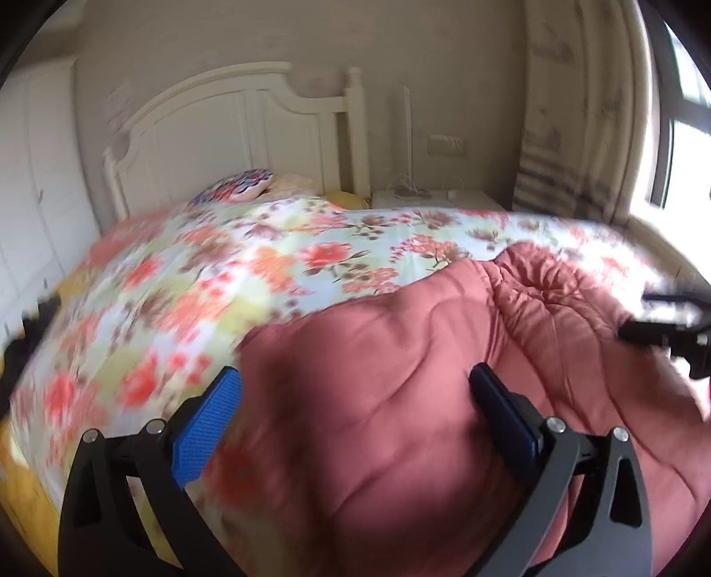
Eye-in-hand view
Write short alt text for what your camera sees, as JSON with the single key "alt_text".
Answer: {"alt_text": "A gripper in front of a bunched pink padded fabric item on a bed, with a cream headboard and a window in the background."}
What's the camera's distance to the spot at pixel x=478, y=191?
Answer: 1.137 meters
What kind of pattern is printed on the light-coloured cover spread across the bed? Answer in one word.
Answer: Floral
Find the depth of the flowered bedspread at x=266, y=267.
Answer: 0.359 meters
Can you see whether the spot at pixel x=270, y=243 or the spot at pixel x=477, y=76 is farther from the camera?
Answer: The spot at pixel x=477, y=76
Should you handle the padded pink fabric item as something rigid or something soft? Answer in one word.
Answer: Soft
